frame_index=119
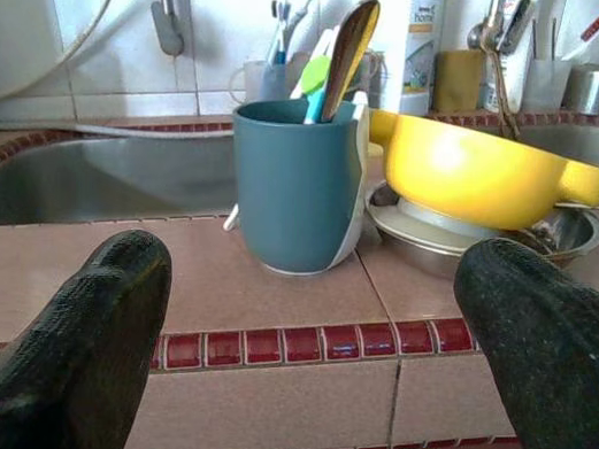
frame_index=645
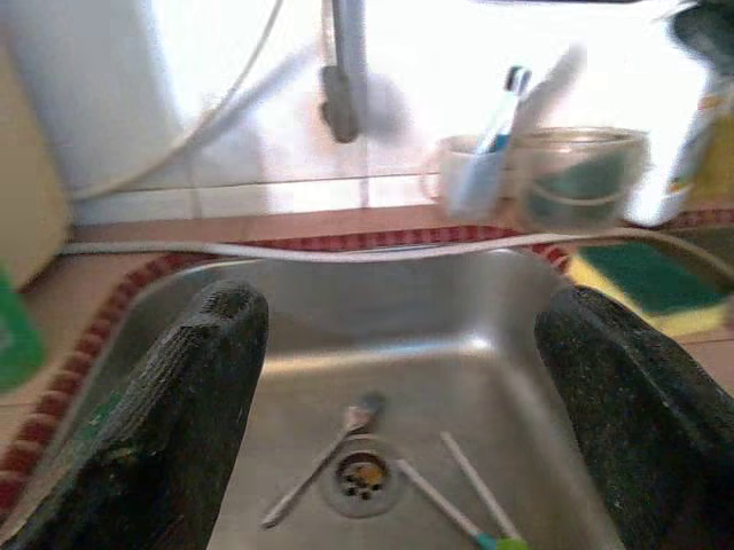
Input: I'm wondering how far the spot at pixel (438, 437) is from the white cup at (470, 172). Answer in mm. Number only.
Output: 272
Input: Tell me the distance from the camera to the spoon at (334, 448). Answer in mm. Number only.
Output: 453
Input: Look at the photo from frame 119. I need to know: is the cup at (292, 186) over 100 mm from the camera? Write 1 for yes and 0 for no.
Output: 1
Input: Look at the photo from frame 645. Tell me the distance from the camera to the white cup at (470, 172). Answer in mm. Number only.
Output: 473
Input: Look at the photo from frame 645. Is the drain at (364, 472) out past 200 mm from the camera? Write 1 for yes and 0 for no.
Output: 1
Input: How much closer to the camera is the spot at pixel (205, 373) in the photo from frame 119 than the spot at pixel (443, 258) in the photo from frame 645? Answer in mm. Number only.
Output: 251
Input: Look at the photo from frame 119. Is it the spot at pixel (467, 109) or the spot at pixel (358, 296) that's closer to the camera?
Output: spot at pixel (358, 296)
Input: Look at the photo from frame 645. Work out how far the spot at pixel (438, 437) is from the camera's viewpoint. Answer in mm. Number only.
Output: 461
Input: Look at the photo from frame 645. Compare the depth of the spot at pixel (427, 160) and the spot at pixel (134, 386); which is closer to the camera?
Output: spot at pixel (134, 386)
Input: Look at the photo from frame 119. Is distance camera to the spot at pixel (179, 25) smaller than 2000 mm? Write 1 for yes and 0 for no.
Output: 1
